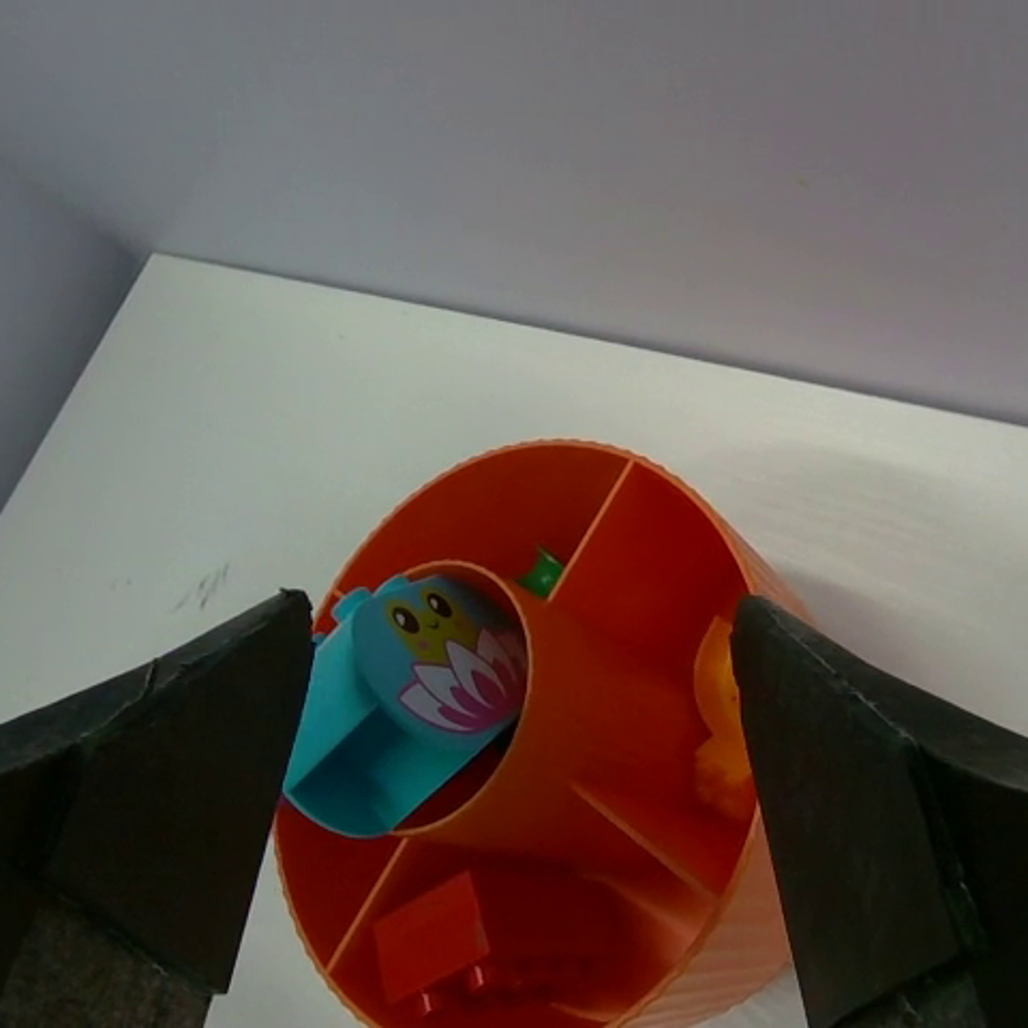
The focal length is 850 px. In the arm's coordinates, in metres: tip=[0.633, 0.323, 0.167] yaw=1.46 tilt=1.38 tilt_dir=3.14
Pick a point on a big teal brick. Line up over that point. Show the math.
Big teal brick: at (405, 690)
Where the gripper would land: (716, 728)
Offset right in the picture ≈ -0.024 m
Offset up in the picture ≈ -0.011 m (measured in the arm's xy plane; from this camera angle, the point appears above the landing spot)
Picture right, in the arm's axes = (cos(yaw), sin(yaw)) = (cos(1.46), sin(1.46)) = (0.111, 0.994)
Picture up, in the arm's axes = (-sin(yaw), cos(yaw)) = (-0.994, 0.111)
Move = offset right × picture right + offset up × picture up = -0.024 × (0.111, 0.994) + (-0.011) × (-0.994, 0.111) = (0.008, -0.025) m
Target = tip + move = (0.633, 0.323) + (0.008, -0.025) = (0.641, 0.298) m
Distance to move = √(0.008² + (-0.025)²) = 0.026 m
Lined up before the move (within 0.02 m)? 0.026 ≥ 0.02, so no
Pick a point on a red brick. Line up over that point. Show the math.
Red brick: at (429, 939)
Where the gripper would land: (716, 728)
Offset right in the picture ≈ -0.056 m
Offset up in the picture ≈ -0.052 m
Picture right, in the arm's axes = (cos(yaw), sin(yaw)) = (cos(1.46), sin(1.46)) = (0.111, 0.994)
Picture up, in the arm's axes = (-sin(yaw), cos(yaw)) = (-0.994, 0.111)
Move = offset right × picture right + offset up × picture up = -0.056 × (0.111, 0.994) + (-0.052) × (-0.994, 0.111) = (0.045, -0.061) m
Target = tip + move = (0.633, 0.323) + (0.045, -0.061) = (0.678, 0.262) m
Distance to move = √(0.045² + (-0.061)²) = 0.076 m
Lined up before the move (within 0.02 m)? 0.076 ≥ 0.02, so no
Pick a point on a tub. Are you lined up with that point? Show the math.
Tub: at (641, 557)
Where the gripper would land: (716, 728)
Offset right in the picture ≈ -0.003 m
Offset up in the picture ≈ 0.036 m
Picture right, in the arm's axes = (cos(yaw), sin(yaw)) = (cos(1.46), sin(1.46)) = (0.111, 0.994)
Picture up, in the arm's axes = (-sin(yaw), cos(yaw)) = (-0.994, 0.111)
Move = offset right × picture right + offset up × picture up = -0.003 × (0.111, 0.994) + 0.036 × (-0.994, 0.111) = (-0.036, 0.001) m
Target = tip + move = (0.633, 0.323) + (-0.036, 0.001) = (0.597, 0.324) m
Distance to move = √((-0.036)² + 0.001²) = 0.036 m
Lined up (within 0.02 m)? 0.036 ≥ 0.02, so no
